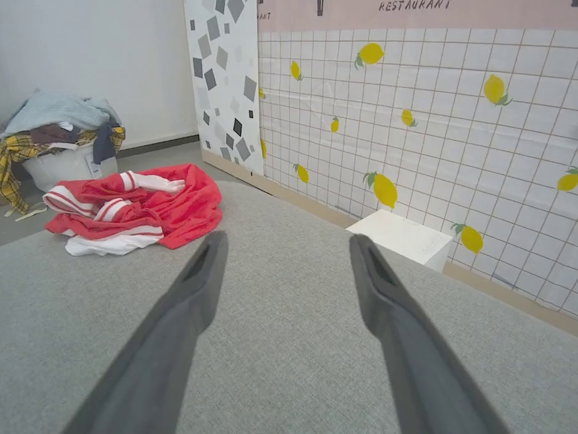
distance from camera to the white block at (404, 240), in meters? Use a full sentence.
Looking through the camera, the white block at (404, 240) is about 0.813 meters away.
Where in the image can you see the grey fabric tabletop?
(284, 340)
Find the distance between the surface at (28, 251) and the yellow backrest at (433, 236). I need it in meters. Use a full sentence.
No yellow backrest in view, so I can't say.
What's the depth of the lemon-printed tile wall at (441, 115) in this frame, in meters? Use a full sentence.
From the viewpoint of this photo, the lemon-printed tile wall at (441, 115) is 0.743 meters away.
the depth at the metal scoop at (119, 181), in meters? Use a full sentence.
This photo doesn't show any metal scoop.
